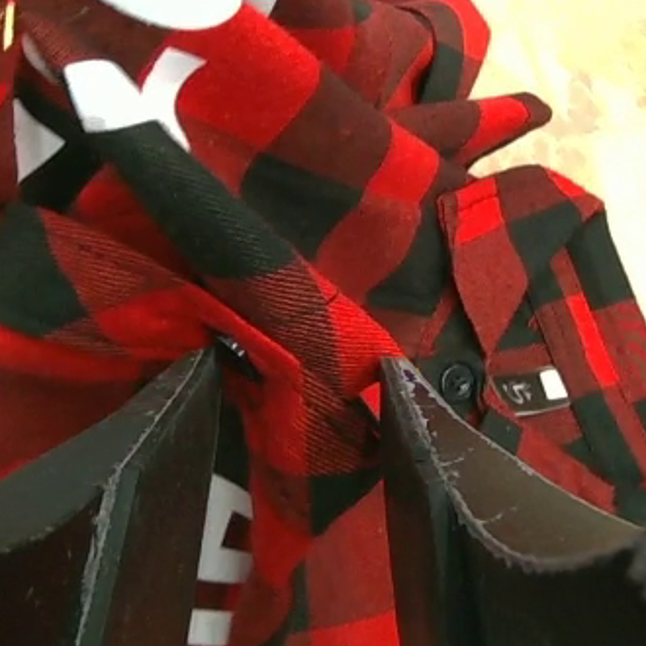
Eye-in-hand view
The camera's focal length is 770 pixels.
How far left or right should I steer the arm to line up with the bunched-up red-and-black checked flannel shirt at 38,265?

left by 2.1 in

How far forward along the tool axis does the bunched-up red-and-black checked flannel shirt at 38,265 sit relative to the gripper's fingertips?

0.7 in

